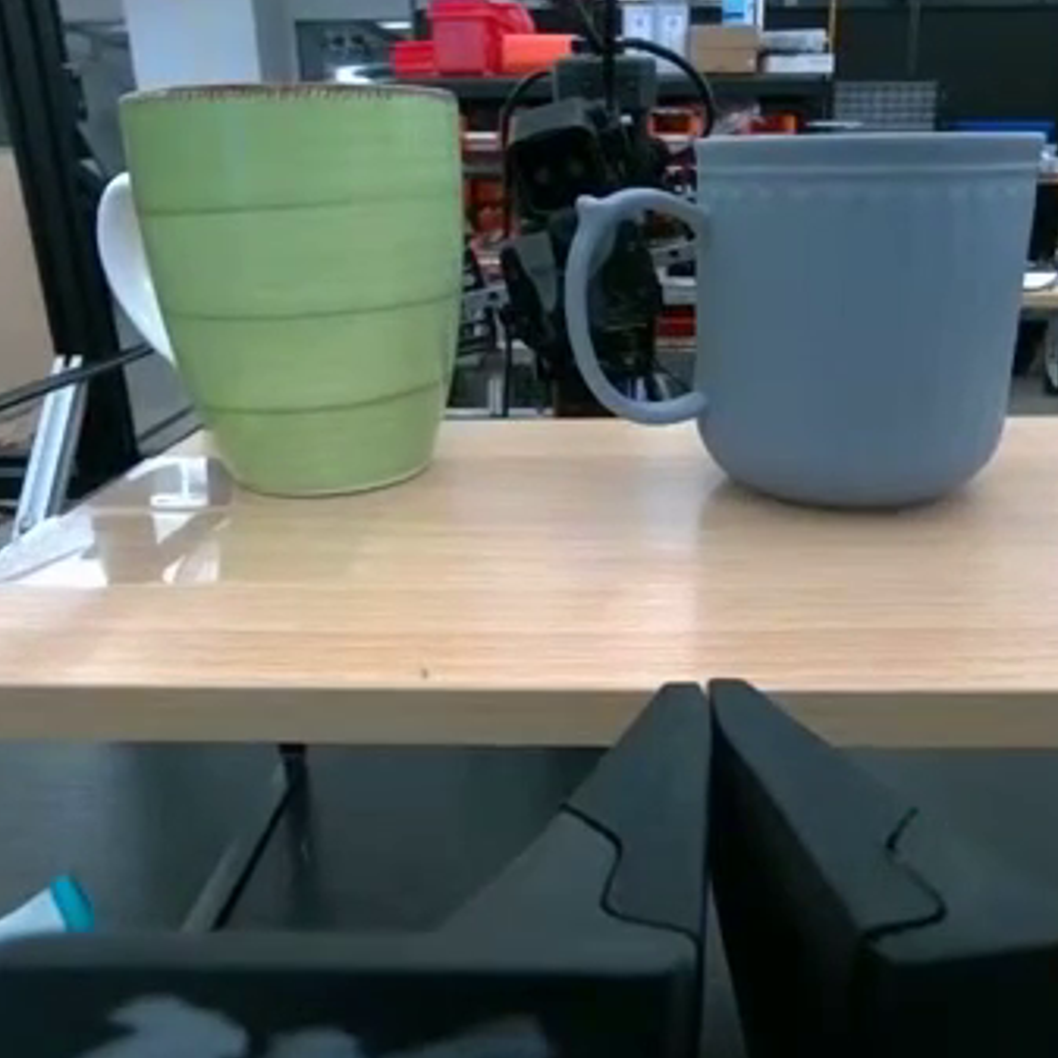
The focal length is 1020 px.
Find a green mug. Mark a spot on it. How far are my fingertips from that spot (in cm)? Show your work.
Where the fingertips would meet: at (698, 722), depth: about 10.9 cm
Green mug: at (277, 224), depth: about 25.2 cm
Ahead = object depth - fingertip depth = 25.2 - 10.9 = 14.3 cm
Right of the fingertips: about -9.0 cm
Down from the fingertips: about -9.9 cm
Total distance = sqrt(ahead^2 + right^2 + down^2) = sqrt(14.3^2 + (-9.0)^2 + (-9.9)^2) = 19.6 cm
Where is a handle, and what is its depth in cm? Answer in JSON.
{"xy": [654, 415], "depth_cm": 27.9}
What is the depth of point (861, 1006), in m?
0.059
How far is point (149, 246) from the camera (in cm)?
26.9
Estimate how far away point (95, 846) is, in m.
0.395
